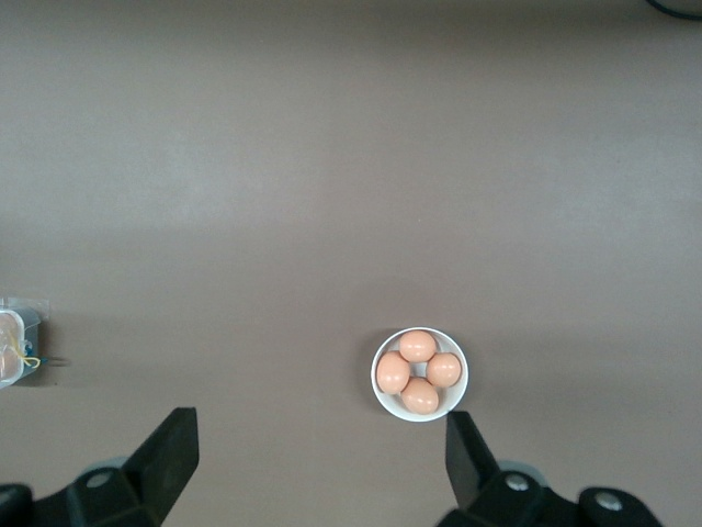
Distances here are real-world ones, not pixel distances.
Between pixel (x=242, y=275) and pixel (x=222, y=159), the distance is 6.1 inches.
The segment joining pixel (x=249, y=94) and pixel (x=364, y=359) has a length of 14.9 inches.
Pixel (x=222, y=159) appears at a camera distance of 22.0 inches.
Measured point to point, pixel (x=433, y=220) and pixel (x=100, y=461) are 22.4 inches apart.
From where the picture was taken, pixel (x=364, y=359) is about 22.4 inches away.
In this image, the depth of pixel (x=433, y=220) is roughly 21.8 inches.
